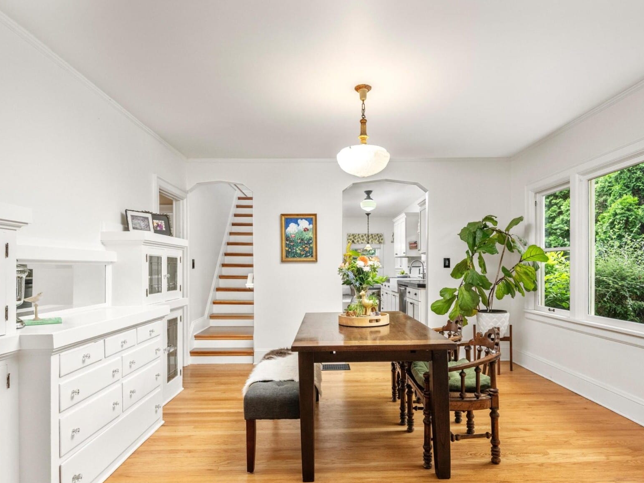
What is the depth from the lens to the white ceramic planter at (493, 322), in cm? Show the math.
Opposite edges: (475, 323), (509, 323)
Real size across the view: about 36.4 cm
Apparent size = 509 - 475 = 34 px
Focal length: about 410 px
Depth = focal length * real size / apparent size = 410 * 36.4 / 34 = 438.9 cm
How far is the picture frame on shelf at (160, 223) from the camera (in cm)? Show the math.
Opposite edges: (162, 213), (162, 234)
Real size across the view: about 19.6 cm
Apparent size = 234 - 213 = 21 px
Depth = focal length * real size / apparent size = 410 * 19.6 / 21 = 382.7 cm
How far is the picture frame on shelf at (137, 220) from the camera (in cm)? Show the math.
Opposite edges: (126, 220), (152, 220)
Real size across the view: about 22.3 cm
Apparent size = 152 - 126 = 26 px
Depth = focal length * real size / apparent size = 410 * 22.3 / 26 = 351.7 cm
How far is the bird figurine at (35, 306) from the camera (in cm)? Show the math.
Opposite edges: (39, 292), (35, 319)
Real size across the view: about 15.1 cm
Apparent size = sqrt((39 - 35)^2 + (319 - 292)^2) = 27 px
Depth = focal length * real size / apparent size = 410 * 15.1 / 27 = 229.3 cm
